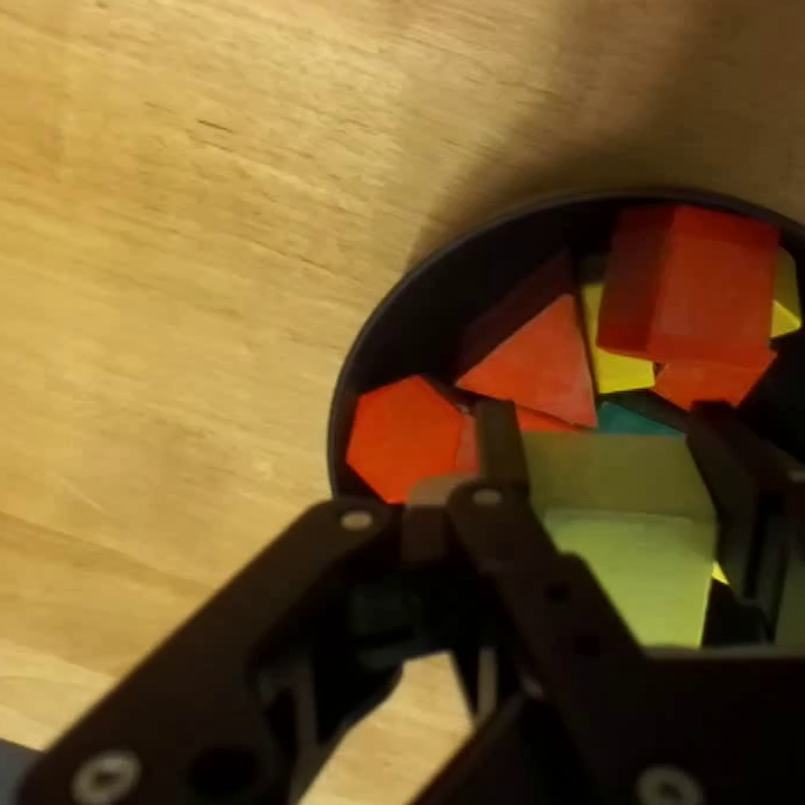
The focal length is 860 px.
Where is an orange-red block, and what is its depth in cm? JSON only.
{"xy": [523, 342], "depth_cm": 23.7}
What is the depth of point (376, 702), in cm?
12.0
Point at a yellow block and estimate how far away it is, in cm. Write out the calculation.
Position in the image: (784, 292)
Edges: (786, 250), (786, 334)
Size in pixels = 334 − 250 = 84 px
Real size ≈ 2.2 cm
Depth = focal length × real size / size in pixels = 860 × 2.2 / 84 = 22.5 cm
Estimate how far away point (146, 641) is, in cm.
39.1
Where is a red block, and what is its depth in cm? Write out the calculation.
Position in the image: (690, 272)
Edges: (605, 274), (773, 297)
Size in pixels = √((773 − 605)² + (297 − 274)²) = 170 px
Real size ≈ 4.2 cm
Depth = focal length × real size / size in pixels = 860 × 4.2 / 170 = 21.2 cm
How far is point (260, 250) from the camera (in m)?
0.297
